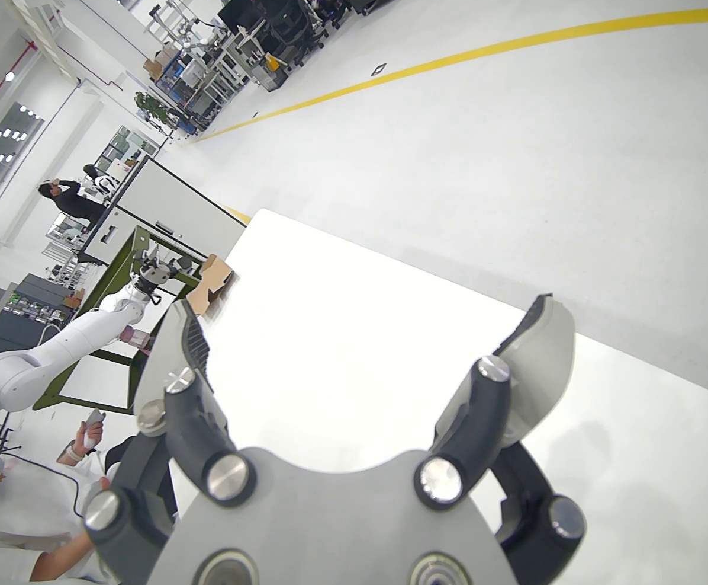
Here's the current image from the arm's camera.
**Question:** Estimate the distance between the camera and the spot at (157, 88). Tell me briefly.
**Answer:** The spot at (157, 88) is at a depth of 4.54 m.

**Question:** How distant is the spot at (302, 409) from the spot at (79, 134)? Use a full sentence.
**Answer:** Taking depth into account, the spot at (79, 134) and the spot at (302, 409) are 7.86 m apart.

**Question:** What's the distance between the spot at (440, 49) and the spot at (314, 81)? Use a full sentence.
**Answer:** From the spot at (440, 49) to the spot at (314, 81) it is 1.80 m.

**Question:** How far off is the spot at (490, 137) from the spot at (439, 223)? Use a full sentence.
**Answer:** distance from the spot at (439, 223) to the spot at (490, 137) is roughly 0.48 m

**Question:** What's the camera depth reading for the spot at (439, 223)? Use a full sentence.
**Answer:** The distance between the lens and the spot at (439, 223) is 1.20 m.

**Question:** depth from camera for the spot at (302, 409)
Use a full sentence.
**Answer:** The camera is separated from the spot at (302, 409) by 0.43 m.

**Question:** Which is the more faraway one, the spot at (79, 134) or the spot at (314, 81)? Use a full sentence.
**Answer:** Of the spot at (79, 134) and the spot at (314, 81), the one sitting further away is the spot at (79, 134).

